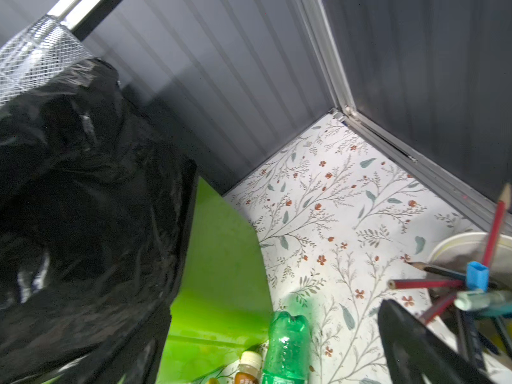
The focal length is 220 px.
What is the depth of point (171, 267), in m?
0.21
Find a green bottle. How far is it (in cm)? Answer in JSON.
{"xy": [286, 363], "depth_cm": 27.8}
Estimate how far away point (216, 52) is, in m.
0.46
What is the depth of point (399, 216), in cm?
35.3
